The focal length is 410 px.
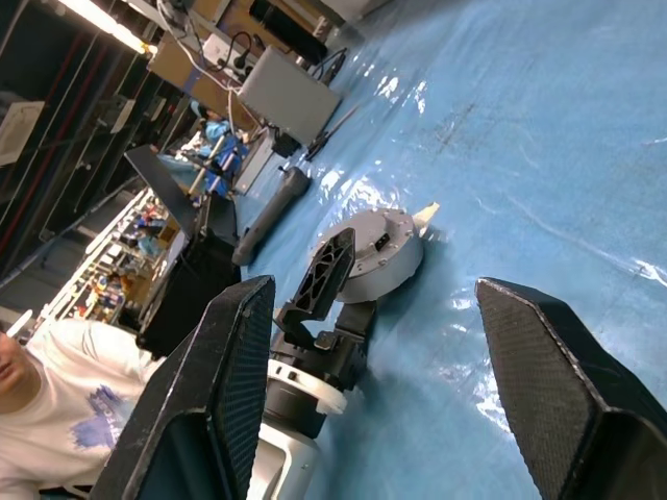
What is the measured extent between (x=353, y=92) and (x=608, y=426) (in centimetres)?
77.3

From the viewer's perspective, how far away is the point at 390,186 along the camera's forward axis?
442 millimetres

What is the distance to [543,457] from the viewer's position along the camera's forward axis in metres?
0.07

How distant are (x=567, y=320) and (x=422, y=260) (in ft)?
0.84

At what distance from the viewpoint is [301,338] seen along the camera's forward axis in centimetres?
28.0

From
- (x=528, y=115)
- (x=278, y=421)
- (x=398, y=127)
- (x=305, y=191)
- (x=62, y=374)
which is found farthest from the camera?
(x=62, y=374)

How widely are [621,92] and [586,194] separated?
0.244 feet

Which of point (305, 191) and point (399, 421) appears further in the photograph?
point (305, 191)

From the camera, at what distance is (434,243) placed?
1.080 feet

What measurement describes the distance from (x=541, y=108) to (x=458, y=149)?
0.262ft

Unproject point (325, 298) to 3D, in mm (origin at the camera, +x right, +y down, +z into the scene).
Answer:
(-1, 30, 266)

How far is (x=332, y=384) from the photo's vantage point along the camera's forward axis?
27.1 cm

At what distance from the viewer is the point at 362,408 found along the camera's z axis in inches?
11.72

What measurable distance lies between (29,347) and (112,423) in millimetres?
280

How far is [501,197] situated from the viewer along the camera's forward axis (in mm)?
293

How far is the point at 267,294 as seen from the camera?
9.3 centimetres

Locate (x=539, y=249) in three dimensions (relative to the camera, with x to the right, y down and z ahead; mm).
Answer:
(126, -2, 243)

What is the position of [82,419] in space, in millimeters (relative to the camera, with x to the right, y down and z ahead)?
(-609, 416, 1015)

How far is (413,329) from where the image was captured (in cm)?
29.7

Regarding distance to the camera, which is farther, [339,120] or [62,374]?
[62,374]

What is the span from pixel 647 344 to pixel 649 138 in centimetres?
11.9

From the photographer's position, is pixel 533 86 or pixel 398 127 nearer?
pixel 533 86

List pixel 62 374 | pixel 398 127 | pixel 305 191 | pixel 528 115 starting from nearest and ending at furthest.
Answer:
pixel 528 115 → pixel 398 127 → pixel 305 191 → pixel 62 374
